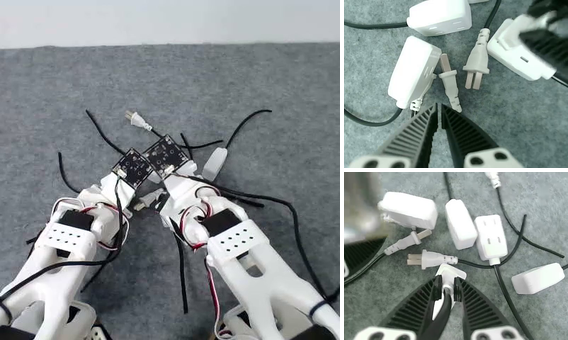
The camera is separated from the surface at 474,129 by 3.6 in.
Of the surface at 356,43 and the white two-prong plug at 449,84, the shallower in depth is the white two-prong plug at 449,84.
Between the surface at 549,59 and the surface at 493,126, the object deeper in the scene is the surface at 493,126.
